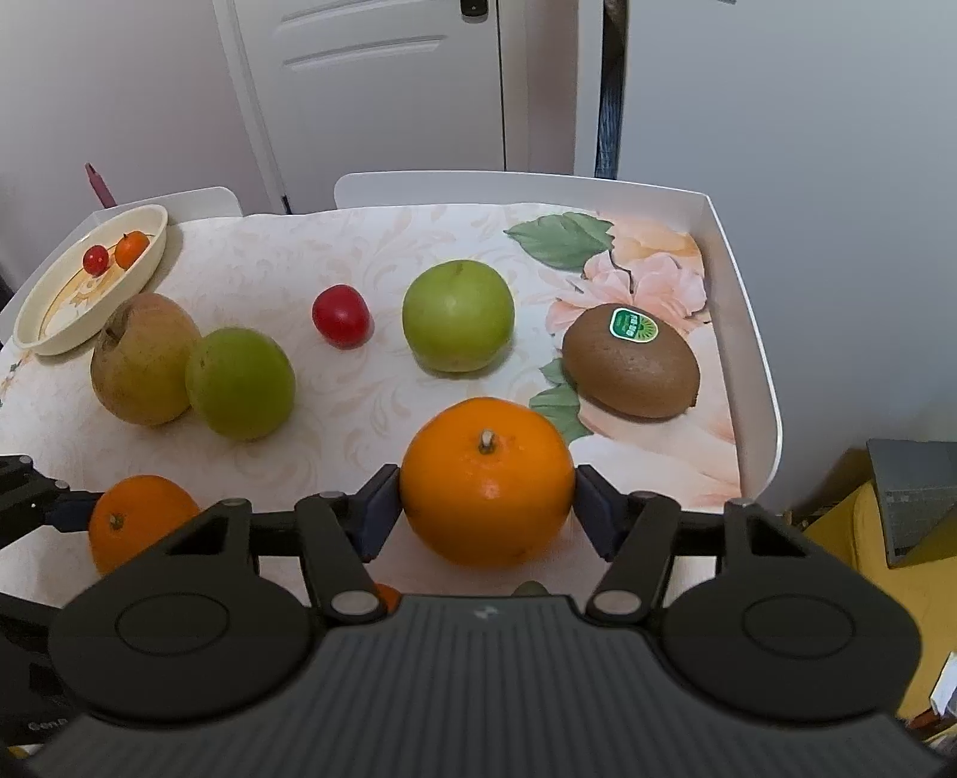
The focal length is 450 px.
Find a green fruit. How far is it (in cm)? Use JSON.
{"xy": [456, 309], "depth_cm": 18.9}
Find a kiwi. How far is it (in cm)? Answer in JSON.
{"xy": [626, 360], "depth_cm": 17.6}
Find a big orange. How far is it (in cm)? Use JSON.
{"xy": [486, 476], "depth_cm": 11.6}
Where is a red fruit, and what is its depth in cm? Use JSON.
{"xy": [340, 312], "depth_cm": 22.2}
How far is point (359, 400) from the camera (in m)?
0.210
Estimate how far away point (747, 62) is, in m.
0.228
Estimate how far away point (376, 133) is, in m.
1.114
